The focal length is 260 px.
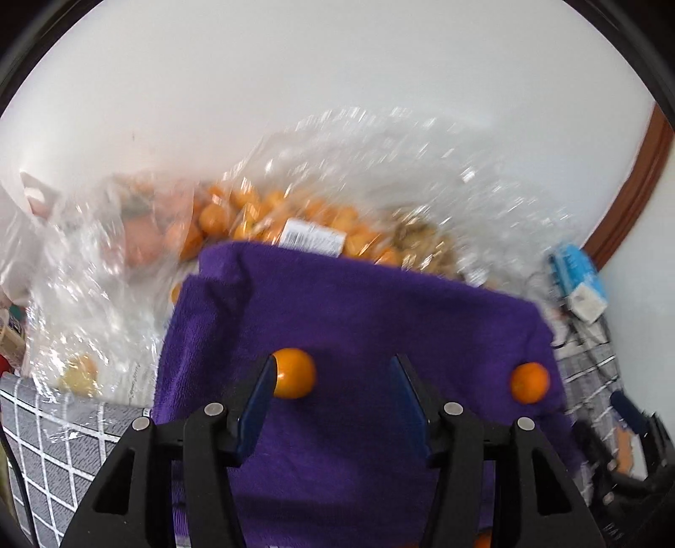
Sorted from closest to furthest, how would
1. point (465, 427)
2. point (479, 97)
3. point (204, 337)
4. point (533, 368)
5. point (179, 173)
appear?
point (465, 427), point (204, 337), point (533, 368), point (479, 97), point (179, 173)

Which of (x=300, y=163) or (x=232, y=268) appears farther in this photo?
(x=300, y=163)

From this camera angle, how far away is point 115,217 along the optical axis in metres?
0.158

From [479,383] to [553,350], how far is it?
0.106 meters

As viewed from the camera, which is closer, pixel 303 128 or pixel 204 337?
pixel 204 337

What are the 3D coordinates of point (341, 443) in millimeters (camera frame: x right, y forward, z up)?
(5, 155, -102)

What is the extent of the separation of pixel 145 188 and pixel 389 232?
0.837 feet

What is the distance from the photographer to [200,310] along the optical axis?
156 mm

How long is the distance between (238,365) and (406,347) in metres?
0.136

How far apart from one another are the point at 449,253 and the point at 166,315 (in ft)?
0.847

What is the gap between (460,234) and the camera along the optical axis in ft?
0.829

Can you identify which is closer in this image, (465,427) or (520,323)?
(465,427)

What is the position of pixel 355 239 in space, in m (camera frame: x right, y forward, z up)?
(0.020, 0.237, 0.050)

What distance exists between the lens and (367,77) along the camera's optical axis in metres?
0.200

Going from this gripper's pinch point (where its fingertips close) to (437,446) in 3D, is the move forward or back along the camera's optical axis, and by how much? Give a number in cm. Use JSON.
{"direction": "back", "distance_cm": 7.0}

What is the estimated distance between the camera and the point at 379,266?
218mm

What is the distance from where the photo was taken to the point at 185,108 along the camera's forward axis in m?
0.200

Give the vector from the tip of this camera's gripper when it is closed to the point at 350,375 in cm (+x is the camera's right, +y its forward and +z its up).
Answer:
(1.3, 5.7, -2.7)

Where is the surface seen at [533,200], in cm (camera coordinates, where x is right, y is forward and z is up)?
(24.8, 23.6, 11.4)

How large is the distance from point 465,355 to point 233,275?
214mm

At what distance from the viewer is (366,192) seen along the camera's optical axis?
0.831ft

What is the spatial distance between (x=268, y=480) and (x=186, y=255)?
0.657 feet

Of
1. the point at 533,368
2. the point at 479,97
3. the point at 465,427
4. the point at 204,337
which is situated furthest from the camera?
the point at 479,97

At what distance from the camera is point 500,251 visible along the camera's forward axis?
0.263m

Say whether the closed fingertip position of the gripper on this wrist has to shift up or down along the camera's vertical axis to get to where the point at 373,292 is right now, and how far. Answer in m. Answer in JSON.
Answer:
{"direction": "up", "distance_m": 0.035}

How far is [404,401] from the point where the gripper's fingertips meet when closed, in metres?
0.051

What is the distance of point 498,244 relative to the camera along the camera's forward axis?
0.265 metres
